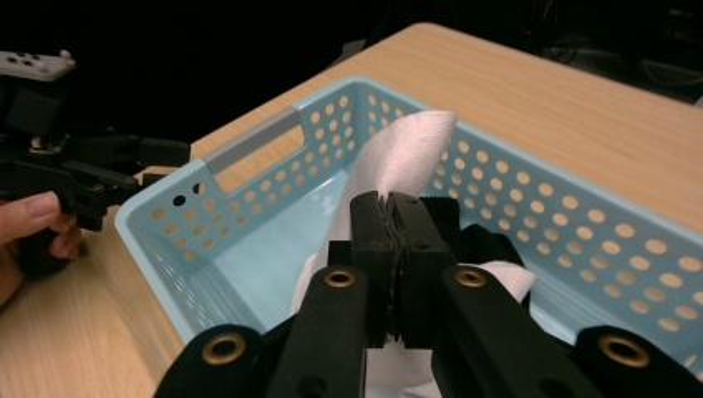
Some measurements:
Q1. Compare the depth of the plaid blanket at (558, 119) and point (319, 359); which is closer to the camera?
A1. There isn't a plaid blanket in this view.

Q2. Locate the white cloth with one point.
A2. (398, 156)

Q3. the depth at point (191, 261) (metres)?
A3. 0.270 meters

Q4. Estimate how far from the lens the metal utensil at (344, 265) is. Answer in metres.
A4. I can't find the metal utensil in this picture.

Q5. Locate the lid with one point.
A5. I can't tell, because I don't see any lid.

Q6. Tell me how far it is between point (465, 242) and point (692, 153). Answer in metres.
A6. 0.244 meters

